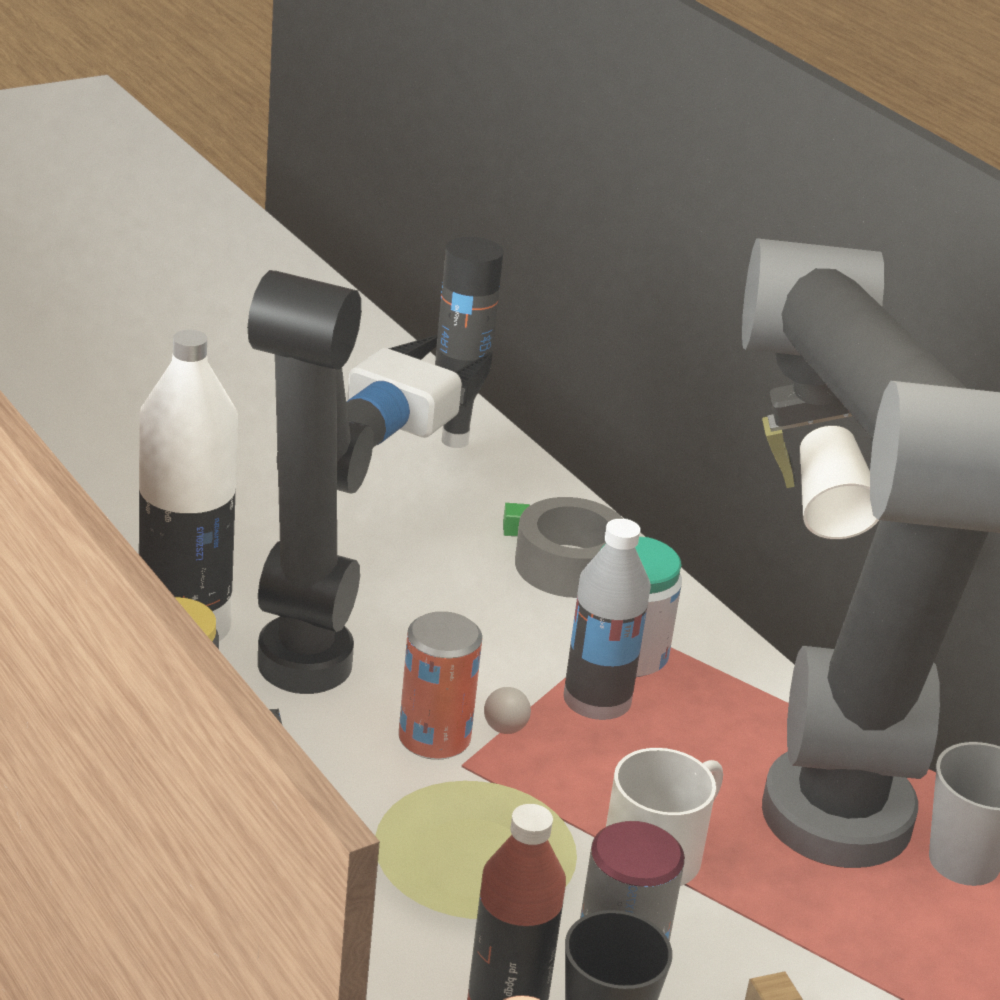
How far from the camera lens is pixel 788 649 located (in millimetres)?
2548

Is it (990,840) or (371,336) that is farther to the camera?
(371,336)

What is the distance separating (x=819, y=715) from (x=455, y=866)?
1.080 ft

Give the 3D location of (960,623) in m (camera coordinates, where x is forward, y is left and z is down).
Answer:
(2.283, -0.492, 0.132)

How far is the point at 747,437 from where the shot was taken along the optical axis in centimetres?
251.9

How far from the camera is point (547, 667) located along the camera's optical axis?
2040 mm

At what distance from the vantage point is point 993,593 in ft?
7.31

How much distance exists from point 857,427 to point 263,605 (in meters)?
0.75

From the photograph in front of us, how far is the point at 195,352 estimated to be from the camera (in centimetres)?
186.9

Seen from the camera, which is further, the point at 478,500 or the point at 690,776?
the point at 478,500

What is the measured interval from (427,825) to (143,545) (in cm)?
38.3

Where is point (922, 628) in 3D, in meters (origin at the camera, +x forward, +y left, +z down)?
(1.657, -0.328, 0.100)

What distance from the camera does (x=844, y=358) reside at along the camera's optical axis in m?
1.71

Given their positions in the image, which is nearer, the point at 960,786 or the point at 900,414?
the point at 900,414

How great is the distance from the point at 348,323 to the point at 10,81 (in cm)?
314.0

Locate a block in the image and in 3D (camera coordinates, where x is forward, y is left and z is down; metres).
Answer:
(512,518), at (2.210, -0.013, 0.019)

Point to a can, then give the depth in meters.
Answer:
(439, 685), 1.859 meters

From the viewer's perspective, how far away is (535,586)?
2149mm

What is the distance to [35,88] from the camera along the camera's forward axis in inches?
121.32
